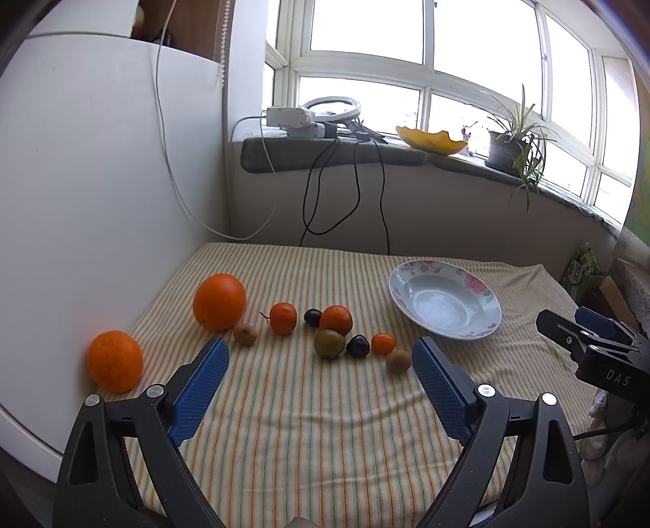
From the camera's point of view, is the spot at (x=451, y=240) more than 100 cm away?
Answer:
no
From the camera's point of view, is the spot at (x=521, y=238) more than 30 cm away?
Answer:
yes
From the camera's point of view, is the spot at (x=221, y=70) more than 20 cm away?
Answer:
yes
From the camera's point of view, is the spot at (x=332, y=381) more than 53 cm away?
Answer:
no
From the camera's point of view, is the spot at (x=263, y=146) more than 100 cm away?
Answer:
no
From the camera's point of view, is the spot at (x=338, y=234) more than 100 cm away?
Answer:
no
